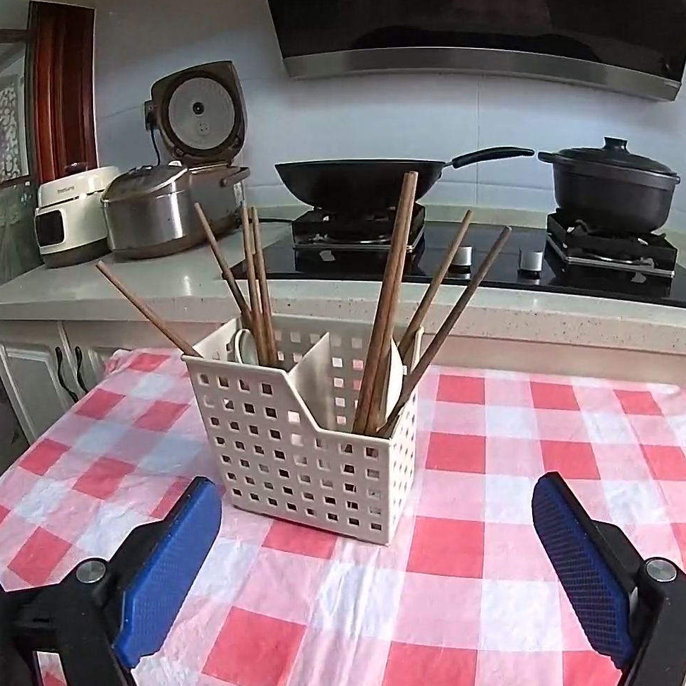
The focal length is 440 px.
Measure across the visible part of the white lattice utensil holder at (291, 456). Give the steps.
Real size ≈ 15.9 cm
Opposite edges: (288, 519), (309, 317)
Size in pixels = sqrt((309 - 288)^2 + (519 - 317)^2) = 203 px
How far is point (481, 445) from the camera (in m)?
0.418
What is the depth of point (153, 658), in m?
0.215
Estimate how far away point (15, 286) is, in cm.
77.7
